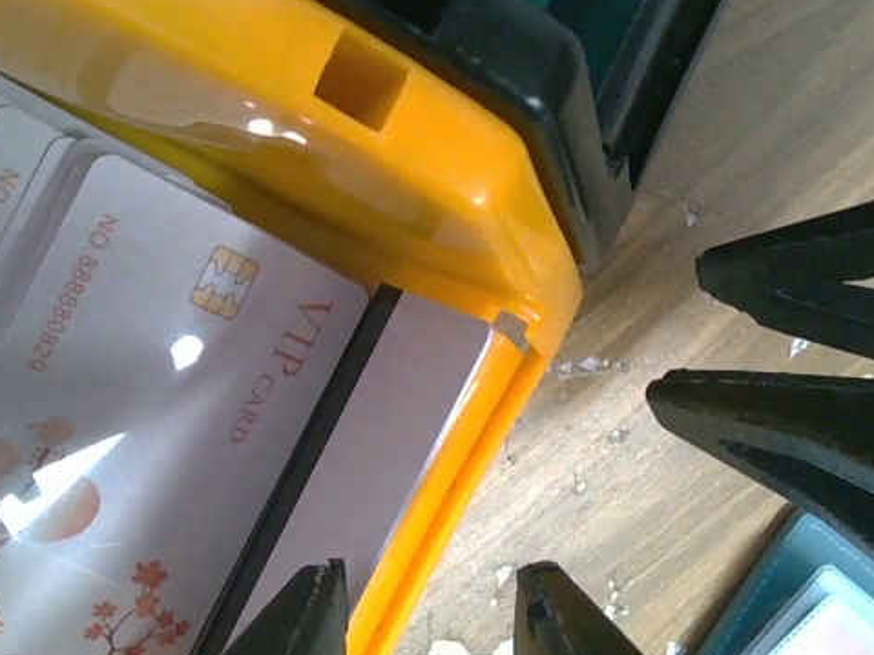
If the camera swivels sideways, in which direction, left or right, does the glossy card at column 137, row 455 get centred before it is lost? left
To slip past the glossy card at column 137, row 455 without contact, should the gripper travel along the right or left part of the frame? right
